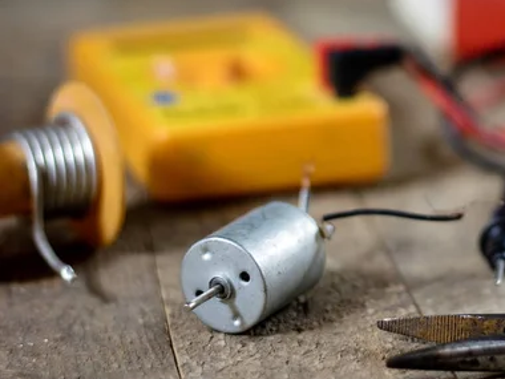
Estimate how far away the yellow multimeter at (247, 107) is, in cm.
59.4
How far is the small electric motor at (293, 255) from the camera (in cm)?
50.7
